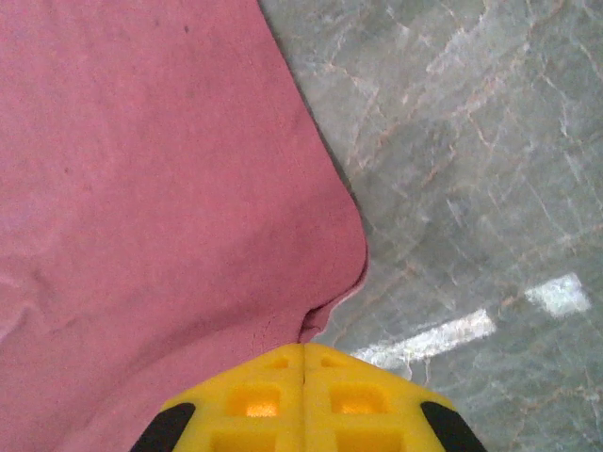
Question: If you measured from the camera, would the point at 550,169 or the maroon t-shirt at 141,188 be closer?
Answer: The point at 550,169.

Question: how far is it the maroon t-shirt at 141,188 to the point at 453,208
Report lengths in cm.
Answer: About 16.1 cm.

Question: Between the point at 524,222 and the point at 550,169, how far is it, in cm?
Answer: About 2.3 cm.

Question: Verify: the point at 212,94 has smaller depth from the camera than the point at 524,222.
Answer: Nope.

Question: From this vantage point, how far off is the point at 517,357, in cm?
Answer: About 16.5 cm.

